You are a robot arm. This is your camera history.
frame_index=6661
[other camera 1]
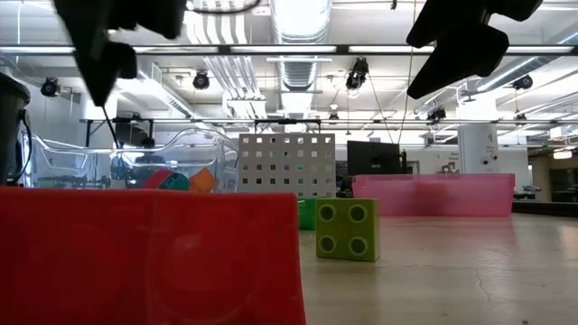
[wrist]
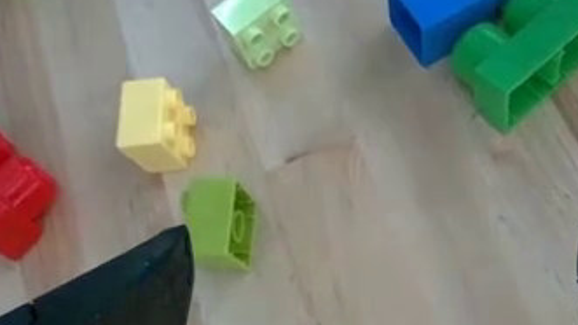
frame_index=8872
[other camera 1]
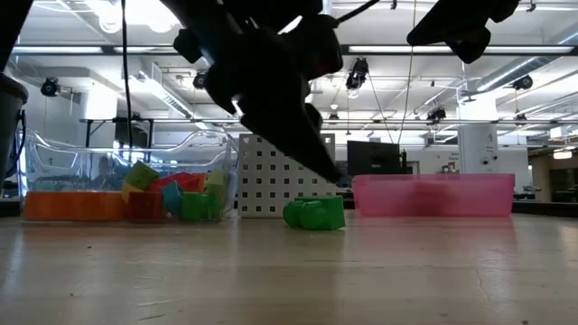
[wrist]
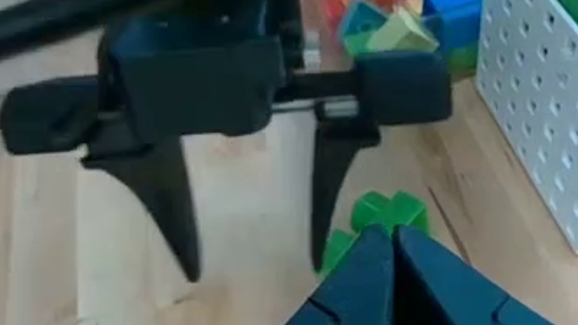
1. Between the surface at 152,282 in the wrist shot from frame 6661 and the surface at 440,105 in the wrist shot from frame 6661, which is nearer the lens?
The surface at 152,282 in the wrist shot from frame 6661
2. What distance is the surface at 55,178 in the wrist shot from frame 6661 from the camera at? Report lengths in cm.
28.7 cm
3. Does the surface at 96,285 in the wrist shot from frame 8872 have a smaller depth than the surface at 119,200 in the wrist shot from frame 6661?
Nope
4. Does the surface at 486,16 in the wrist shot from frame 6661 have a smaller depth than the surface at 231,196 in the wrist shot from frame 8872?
Yep
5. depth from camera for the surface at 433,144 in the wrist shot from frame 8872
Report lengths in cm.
37.0 cm
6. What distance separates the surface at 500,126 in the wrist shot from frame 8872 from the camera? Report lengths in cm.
36.5 cm
